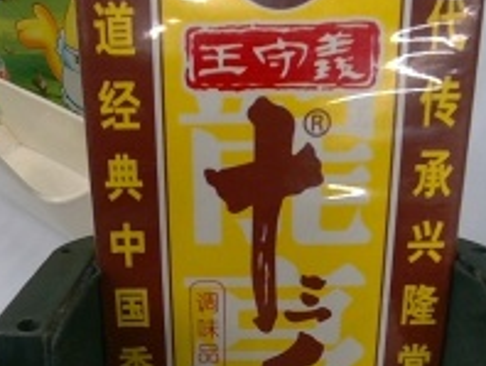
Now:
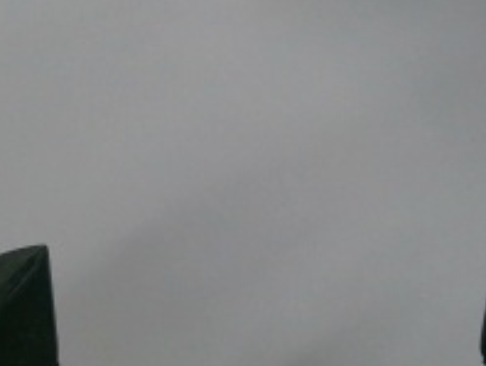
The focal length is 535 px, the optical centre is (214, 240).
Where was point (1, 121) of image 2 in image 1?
out of view
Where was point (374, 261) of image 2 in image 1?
out of view
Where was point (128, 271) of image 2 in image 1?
out of view
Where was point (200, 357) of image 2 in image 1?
out of view
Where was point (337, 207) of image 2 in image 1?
out of view
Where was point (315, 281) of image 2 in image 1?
out of view
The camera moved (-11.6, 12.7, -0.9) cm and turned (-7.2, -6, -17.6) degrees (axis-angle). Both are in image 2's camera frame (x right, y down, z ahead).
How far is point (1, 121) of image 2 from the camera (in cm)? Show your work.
Same point in image 1: out of view, so can't triangulate
Depth ~ 24.0 cm
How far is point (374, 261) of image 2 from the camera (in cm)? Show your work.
Same point in image 1: out of view, so can't triangulate
Depth ~ 16.7 cm
